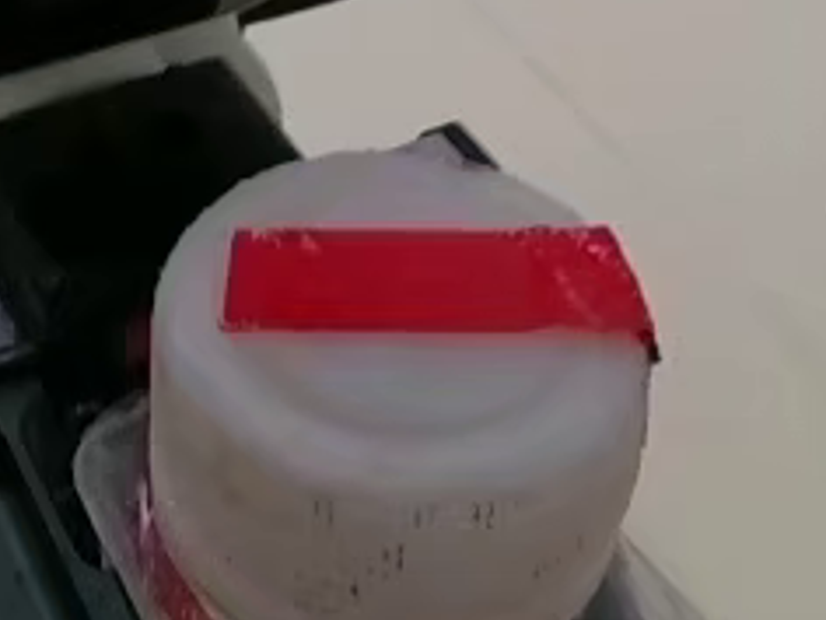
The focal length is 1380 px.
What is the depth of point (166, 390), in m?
0.10
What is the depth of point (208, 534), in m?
0.10
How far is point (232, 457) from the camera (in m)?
0.10
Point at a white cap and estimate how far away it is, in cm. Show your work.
Position in the image: (400, 509)
Edges: (152, 418), (645, 418)
Apparent size = 645 − 152 = 493 px
True size ≈ 3.5 cm
Depth = focal length × true size / apparent size = 1380 × 3.5 / 493 = 9.8 cm
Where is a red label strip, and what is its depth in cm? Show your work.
Position in the image: (313, 281)
Edges: (228, 269), (640, 293)
Apparent size = √((640 − 228)² + (293 − 269)²) = 413 px
True size ≈ 3.1 cm
Depth = focal length × true size / apparent size = 1380 × 3.1 / 413 = 10.4 cm
